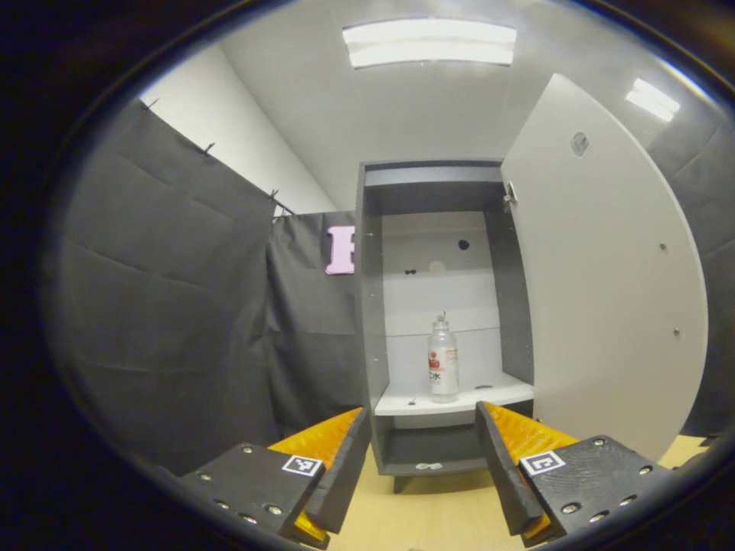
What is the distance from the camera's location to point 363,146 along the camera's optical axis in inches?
112.87

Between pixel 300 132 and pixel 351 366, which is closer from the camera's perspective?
pixel 351 366

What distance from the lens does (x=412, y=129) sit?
2.464m

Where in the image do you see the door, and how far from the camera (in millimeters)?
(607,268), 206 millimeters

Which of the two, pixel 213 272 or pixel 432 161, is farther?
pixel 213 272

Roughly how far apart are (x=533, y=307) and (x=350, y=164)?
348.4cm

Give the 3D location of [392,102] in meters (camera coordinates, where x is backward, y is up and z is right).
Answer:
(-2.050, 2.142, 0.148)

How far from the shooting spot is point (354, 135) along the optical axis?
264.0cm

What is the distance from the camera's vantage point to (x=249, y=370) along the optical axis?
1194 millimetres

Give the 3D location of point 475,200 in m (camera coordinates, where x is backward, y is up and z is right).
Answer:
(-0.746, 0.297, 0.362)

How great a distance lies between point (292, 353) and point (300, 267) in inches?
25.57

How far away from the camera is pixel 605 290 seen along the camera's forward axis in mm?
211

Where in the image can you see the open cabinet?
(373, 305)

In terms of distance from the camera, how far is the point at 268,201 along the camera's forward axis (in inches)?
68.47

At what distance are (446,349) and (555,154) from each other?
51.7 cm

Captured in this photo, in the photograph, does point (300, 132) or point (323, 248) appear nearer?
point (323, 248)

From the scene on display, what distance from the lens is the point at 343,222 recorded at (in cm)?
183.0

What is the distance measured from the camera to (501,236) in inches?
26.16

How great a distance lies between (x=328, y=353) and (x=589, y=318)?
4.425ft
